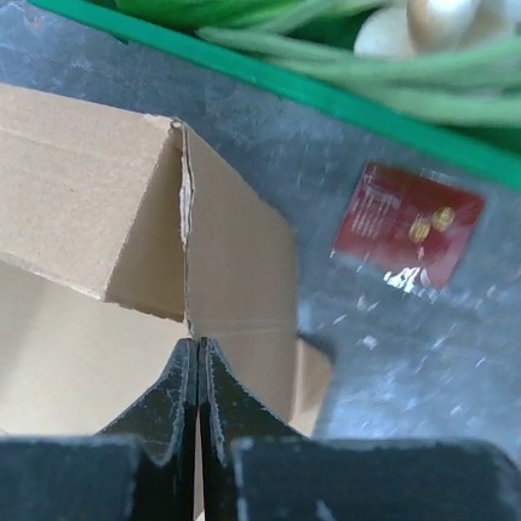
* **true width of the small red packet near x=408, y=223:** 0.071 meters
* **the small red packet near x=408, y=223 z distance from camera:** 0.284 meters
